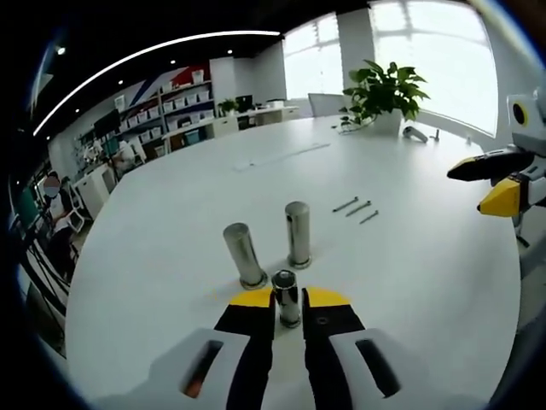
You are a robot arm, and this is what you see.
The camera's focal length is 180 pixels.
The z-distance from the camera to the surface at x=218, y=227 is 23.4 cm.
The camera is separated from the surface at x=258, y=91 by 451.0 cm.
Measured from the camera, the closer of the surface at x=306, y=227 and the surface at x=375, y=185 is the surface at x=306, y=227.
The surface at x=243, y=290 has a depth from the camera of 15.2 cm.
Weighing the surface at x=224, y=64 against the surface at x=323, y=80 for camera distance, the nearer is the surface at x=323, y=80.
